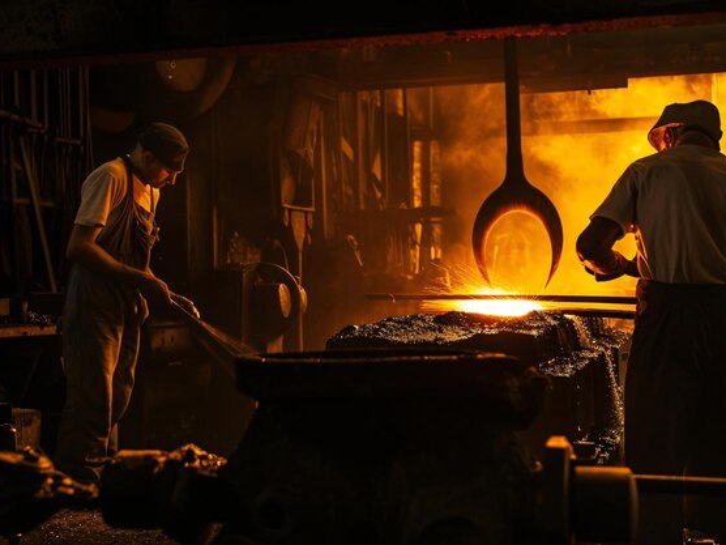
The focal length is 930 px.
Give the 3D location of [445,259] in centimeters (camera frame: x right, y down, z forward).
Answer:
(139, -22, 1564)

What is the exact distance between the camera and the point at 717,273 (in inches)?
142

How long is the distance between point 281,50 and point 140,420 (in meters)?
4.58

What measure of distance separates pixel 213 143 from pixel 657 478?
21.7ft

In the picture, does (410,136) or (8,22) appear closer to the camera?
(8,22)

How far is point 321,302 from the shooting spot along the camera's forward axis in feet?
33.0

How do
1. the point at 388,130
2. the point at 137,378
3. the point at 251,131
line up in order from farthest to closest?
the point at 388,130, the point at 251,131, the point at 137,378

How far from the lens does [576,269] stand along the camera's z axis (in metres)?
17.3

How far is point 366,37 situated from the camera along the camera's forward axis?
295 centimetres

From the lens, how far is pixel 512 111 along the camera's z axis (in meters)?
4.39

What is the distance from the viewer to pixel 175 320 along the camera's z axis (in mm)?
7255

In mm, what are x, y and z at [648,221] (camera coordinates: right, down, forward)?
(1154, -206, 3760)

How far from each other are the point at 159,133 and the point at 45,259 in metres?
2.40

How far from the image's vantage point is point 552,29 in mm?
2926

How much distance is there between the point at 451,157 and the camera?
55.0 feet

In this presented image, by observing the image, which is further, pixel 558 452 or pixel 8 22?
pixel 8 22

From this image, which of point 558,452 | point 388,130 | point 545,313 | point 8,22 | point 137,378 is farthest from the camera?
point 388,130

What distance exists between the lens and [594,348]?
571cm

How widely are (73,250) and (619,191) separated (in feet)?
9.20

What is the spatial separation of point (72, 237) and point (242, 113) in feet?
13.3

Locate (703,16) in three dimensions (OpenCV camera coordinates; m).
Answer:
(1.02, -0.76, 2.78)

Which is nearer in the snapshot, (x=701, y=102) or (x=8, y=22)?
(x=8, y=22)

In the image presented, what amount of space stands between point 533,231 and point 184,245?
1022 centimetres
